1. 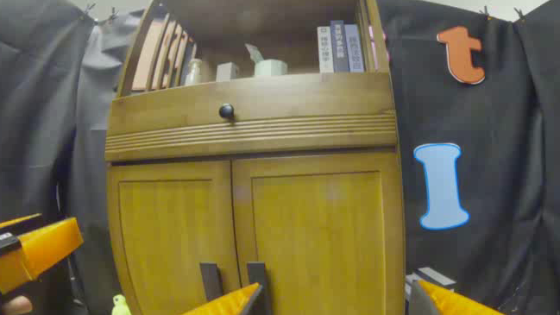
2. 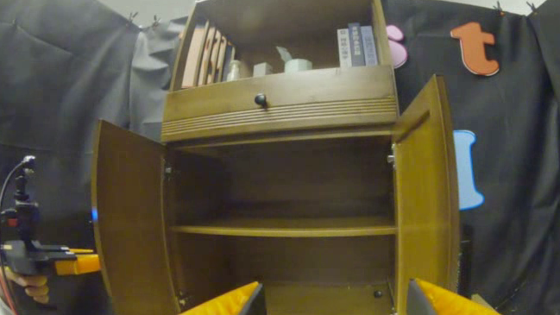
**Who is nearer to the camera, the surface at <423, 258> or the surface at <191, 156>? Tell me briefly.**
Closer: the surface at <423, 258>

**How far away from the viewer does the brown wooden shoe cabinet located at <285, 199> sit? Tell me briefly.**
Approximately 90.5 cm.

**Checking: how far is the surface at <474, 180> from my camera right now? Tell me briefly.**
Its depth is about 69.2 cm.

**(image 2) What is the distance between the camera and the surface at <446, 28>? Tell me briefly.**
Close to 79.3 cm.

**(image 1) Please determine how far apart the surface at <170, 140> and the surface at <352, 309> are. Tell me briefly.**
49.3 cm

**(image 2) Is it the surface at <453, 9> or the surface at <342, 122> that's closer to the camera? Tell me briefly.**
The surface at <342, 122> is nearer.

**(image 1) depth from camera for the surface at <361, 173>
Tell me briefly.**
Around 45.1 cm.

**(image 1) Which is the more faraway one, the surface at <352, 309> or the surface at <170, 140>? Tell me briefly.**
The farther one is the surface at <170, 140>.

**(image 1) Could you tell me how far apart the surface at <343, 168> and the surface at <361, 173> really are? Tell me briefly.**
I'd say 3.2 cm.

